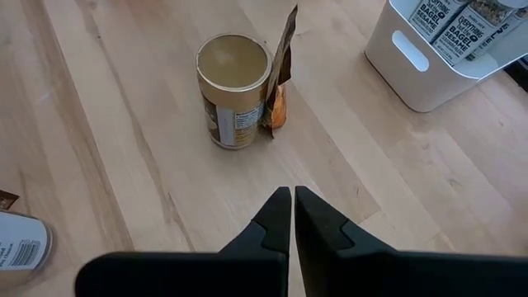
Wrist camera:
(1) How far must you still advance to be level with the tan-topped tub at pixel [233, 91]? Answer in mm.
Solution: 102 mm
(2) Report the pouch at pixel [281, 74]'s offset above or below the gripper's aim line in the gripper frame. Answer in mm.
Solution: up: 38 mm
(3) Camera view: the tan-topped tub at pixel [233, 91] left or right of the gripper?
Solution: left
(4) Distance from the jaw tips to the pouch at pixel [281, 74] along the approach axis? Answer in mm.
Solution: 115 mm
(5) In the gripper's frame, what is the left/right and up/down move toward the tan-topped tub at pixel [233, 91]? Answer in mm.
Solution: left: 34 mm, up: 28 mm
